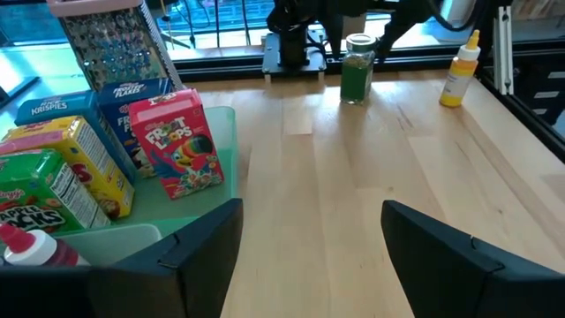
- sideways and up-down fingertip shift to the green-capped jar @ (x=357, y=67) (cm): right 10.3, up 4.1
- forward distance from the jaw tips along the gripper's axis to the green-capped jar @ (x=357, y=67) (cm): 38.3
